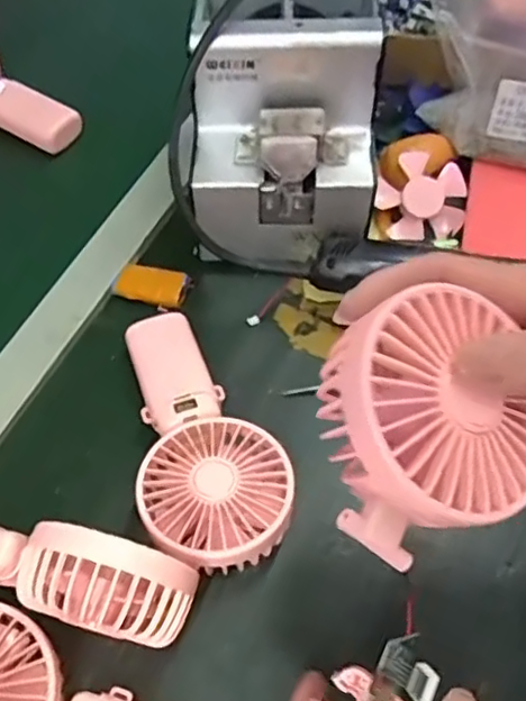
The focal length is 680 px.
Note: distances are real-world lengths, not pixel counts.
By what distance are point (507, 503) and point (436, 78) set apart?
480 mm

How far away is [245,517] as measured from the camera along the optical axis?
36.8 centimetres

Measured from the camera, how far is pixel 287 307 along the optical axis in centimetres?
50.7

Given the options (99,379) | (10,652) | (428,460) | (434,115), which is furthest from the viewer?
(434,115)

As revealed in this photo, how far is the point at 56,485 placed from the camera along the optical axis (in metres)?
0.421

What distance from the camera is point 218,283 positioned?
533mm

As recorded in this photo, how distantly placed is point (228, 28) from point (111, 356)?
228mm

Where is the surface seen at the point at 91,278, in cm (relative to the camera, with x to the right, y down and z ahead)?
(-12.7, -5.2, 50.1)

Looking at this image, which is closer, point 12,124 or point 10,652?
point 10,652

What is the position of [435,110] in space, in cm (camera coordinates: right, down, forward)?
(13.5, -18.8, 56.5)

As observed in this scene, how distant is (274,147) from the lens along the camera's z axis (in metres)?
0.462

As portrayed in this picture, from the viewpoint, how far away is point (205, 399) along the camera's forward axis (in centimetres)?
42.6

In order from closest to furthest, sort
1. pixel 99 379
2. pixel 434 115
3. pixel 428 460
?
pixel 428 460 < pixel 99 379 < pixel 434 115

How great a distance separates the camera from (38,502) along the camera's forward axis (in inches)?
16.16

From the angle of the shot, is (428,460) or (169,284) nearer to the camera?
(428,460)

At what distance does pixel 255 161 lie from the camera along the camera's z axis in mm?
469

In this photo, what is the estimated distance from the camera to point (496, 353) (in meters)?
0.246

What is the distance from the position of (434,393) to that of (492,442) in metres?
0.029

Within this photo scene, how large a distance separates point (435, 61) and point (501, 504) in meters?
0.478

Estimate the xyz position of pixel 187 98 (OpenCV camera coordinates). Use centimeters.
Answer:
(-5.2, -16.8, 47.2)

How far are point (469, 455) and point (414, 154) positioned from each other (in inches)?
13.83

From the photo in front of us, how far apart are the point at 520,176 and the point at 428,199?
0.079m
